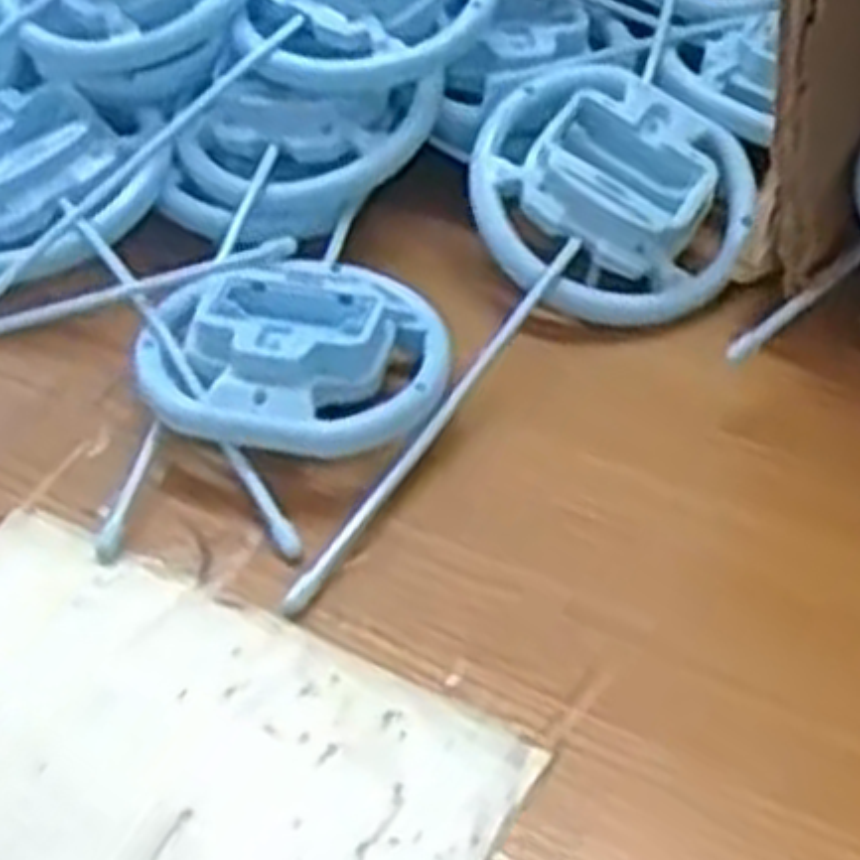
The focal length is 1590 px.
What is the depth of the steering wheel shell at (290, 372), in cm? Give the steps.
Edge pixels: (133, 344), (450, 377)
Real size: about 10.8 cm
Size in the image = sqrt((450 - 133)^2 + (377 - 344)^2) = 319 px
Depth = focal length * real size / size in the image = 1590 * 10.8 / 319 = 53.8 cm
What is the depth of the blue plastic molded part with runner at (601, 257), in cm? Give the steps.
Edge pixels: (525, 82), (301, 612)
Real size: about 19.6 cm
Size in the image = sqrt((525 - 301)^2 + (612 - 82)^2) = 575 px
Depth = focal length * real size / size in the image = 1590 * 19.6 / 575 = 54.2 cm
